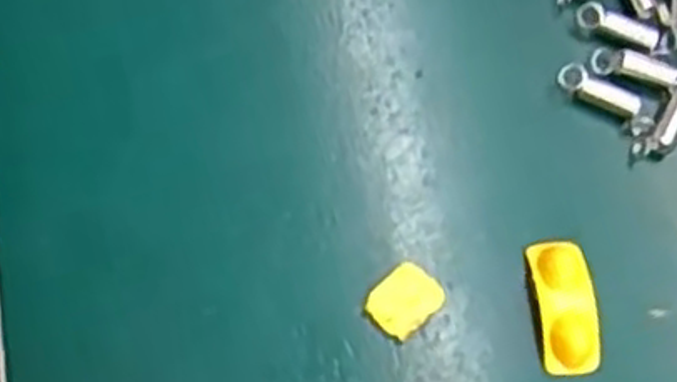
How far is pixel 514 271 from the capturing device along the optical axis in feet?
0.898

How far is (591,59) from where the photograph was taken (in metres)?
0.295

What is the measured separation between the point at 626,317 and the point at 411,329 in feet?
0.182

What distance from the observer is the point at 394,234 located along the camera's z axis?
10.78 inches

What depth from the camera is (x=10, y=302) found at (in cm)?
25.6

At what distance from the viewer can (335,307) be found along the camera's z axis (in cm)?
26.6

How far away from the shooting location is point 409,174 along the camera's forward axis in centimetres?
28.0

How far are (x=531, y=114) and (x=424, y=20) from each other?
39 mm

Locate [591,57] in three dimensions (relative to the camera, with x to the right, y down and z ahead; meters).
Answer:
(0.069, -0.037, 0.295)

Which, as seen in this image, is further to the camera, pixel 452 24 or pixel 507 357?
pixel 452 24

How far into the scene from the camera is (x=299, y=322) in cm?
26.3

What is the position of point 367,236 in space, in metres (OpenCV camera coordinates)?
(0.007, 0.011, 0.273)

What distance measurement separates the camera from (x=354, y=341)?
0.870 ft

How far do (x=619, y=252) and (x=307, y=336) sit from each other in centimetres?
8.4

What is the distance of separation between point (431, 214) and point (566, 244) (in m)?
0.035

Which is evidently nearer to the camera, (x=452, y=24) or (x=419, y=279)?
(x=419, y=279)

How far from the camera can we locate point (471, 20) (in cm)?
29.8

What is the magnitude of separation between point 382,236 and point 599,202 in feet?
0.192

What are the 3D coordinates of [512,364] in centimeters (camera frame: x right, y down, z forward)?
(4.3, 4.3, 26.7)

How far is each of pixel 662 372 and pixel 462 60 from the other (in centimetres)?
9.6

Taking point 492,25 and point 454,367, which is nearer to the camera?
point 454,367
